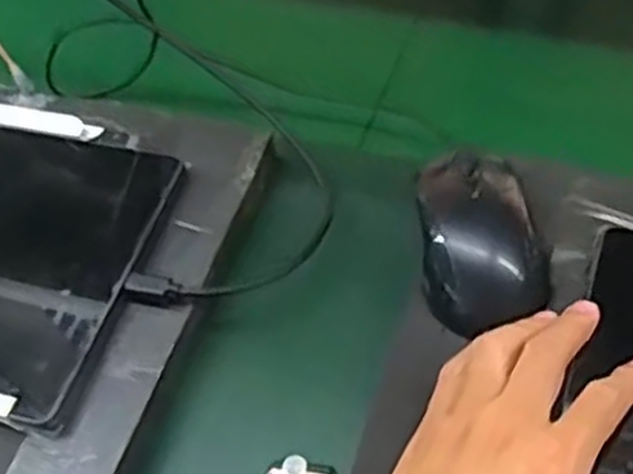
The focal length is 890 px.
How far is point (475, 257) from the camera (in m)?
0.451
